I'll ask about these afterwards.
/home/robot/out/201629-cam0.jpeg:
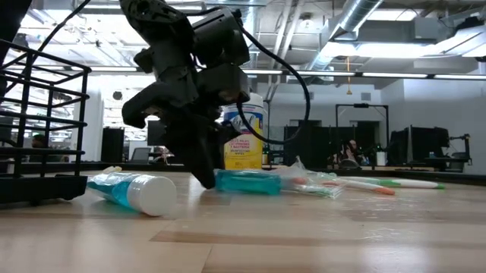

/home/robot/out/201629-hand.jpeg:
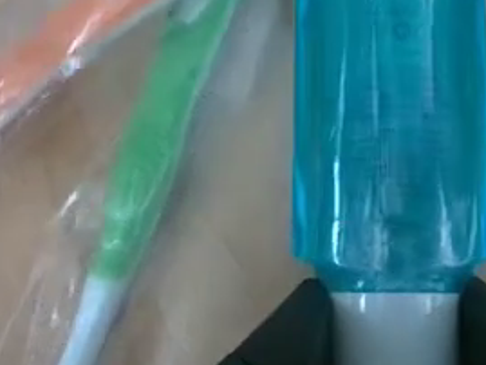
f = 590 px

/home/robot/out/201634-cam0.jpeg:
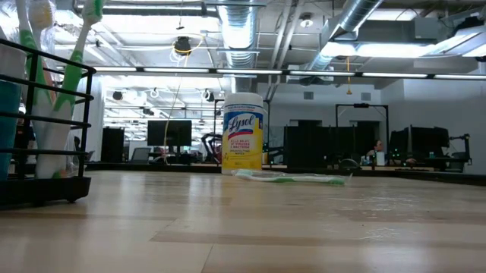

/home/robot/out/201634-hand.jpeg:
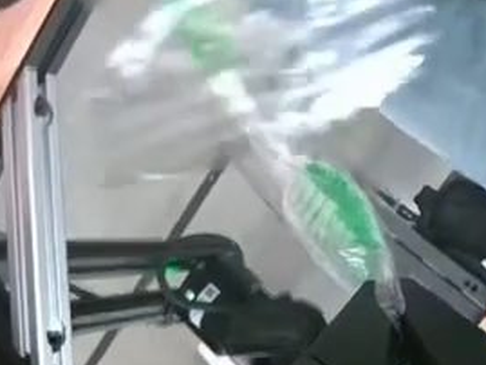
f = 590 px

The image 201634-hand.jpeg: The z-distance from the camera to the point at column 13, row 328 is 303 millimetres.
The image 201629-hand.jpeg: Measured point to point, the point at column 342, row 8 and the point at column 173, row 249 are 52 millimetres apart.
